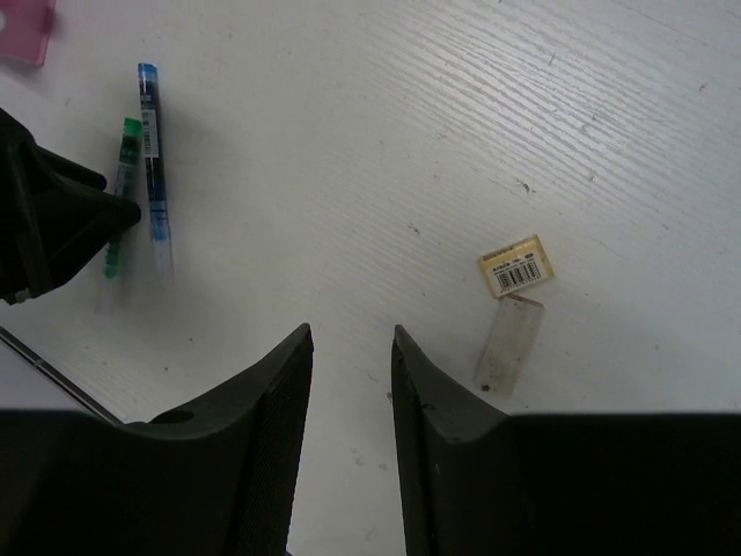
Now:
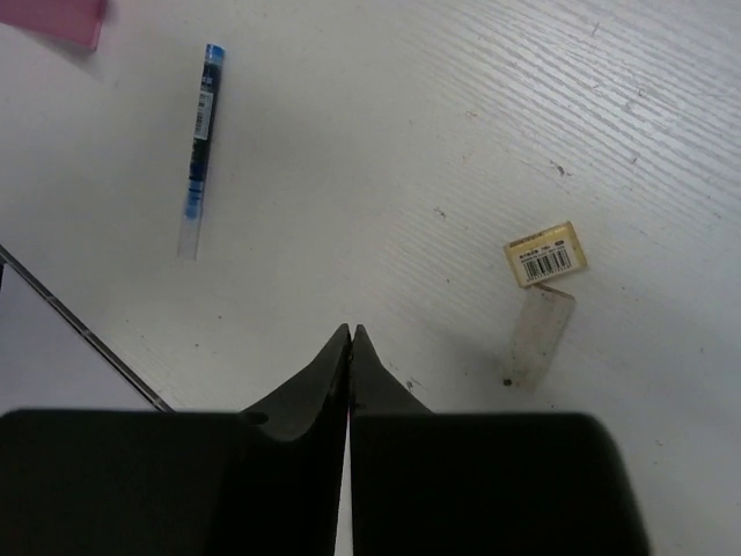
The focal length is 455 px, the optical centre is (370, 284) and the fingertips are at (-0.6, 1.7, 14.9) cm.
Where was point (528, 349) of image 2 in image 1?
[504, 355]
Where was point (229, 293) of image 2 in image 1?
[201, 314]
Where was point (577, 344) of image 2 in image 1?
[547, 348]
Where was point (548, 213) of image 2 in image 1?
[516, 227]
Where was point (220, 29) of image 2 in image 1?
[182, 48]
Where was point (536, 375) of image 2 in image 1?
[512, 380]
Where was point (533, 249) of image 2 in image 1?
[505, 262]
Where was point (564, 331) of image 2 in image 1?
[535, 337]
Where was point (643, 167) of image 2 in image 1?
[599, 184]
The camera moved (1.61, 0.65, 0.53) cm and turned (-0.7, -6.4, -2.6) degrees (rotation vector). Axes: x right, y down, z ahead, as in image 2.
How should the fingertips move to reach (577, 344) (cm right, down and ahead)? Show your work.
Same point in image 1: (547, 348)
Lens distortion: small
Without the rotation = (547, 348) rotated by (0.7, 6.4, 2.6) degrees = (605, 355)
Disparity in x = 605 - 577 = 28 px
Pixels from centre = 605 - 370 = 235 px
Depth = (focal length * move right - pixels from centre * move ahead) / disparity = (455 * 1.61 - 235 * 0.53) / 28 = (732.55 - 124.55) / 28 = 608 / 28 = 21.7 cm
Right of the camera = (x - centre x) * depth / focal length = (577 - 370) * 21.7 / 455 = 9.9 cm
Down from the camera = (y - centre y) * depth / focal length = (344 - 284) * 21.7 / 455 = 2.9 cm
From the fingertips = (right, down, depth) - fingertips = (9.9, 2.9, 21.7) - (-0.6, 1.7, 14.9) = (10.5, 1.2, 6.8) cm
Is that point where the fingertips would close? no
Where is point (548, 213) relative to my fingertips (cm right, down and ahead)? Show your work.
Same point in image 1: (516, 227)
Lens distortion: small
Without the rotation = (516, 227) rotated by (0.7, 6.4, 2.6) degrees = (577, 227)
Disparity in x = 577 - 548 = 29 px
Pixels from centre = 577 - 370 = 207 px
Depth = (focal length * move right - pixels from centre * move ahead) / disparity = (455 * 1.61 - 207 * 0.53) / 29 = (732.55 - 109.71) / 29 = 622.84 / 29 = 21.5 cm
Right of the camera = (x - centre x) * depth / focal length = (548 - 370) * 21.5 / 455 = 8.4 cm
Down from the camera = (y - centre y) * depth / focal length = (213 - 284) * 21.5 / 455 = -3.4 cm
From the fingertips = (right, down, depth) - fingertips = (8.4, -3.4, 21.5) - (-0.6, 1.7, 14.9) = (9.0, -5.1, 6.6) cm
Is that point where the fingertips would close? no
